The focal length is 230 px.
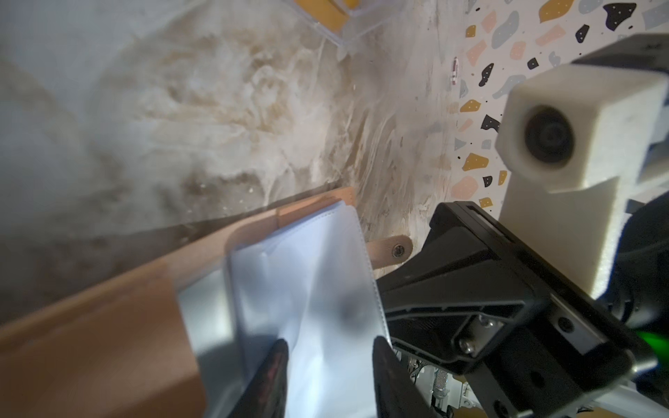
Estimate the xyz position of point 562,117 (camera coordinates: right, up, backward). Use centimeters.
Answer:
(7.3, 3.0, -7.4)

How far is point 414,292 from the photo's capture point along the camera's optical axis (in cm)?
10.8

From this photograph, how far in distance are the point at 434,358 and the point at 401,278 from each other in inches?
1.93

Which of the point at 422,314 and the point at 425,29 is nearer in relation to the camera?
the point at 422,314

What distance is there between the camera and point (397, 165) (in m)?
0.216

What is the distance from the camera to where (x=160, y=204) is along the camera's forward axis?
0.201 feet

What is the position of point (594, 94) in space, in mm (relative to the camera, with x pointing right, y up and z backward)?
(74, 33, -66)

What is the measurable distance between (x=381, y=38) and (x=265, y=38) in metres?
0.110

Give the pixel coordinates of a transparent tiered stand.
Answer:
(347,39)

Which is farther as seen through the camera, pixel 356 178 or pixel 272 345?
pixel 356 178

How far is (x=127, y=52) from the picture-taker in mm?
53

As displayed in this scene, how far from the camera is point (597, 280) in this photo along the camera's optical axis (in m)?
0.096

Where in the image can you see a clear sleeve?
[307, 271]

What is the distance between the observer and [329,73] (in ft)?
0.377

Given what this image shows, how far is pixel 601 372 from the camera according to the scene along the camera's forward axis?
9.0 centimetres

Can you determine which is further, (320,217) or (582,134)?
(320,217)

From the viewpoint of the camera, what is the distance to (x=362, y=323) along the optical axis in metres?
0.106

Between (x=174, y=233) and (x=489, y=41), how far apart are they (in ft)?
2.279

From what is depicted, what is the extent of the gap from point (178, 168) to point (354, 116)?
104 mm
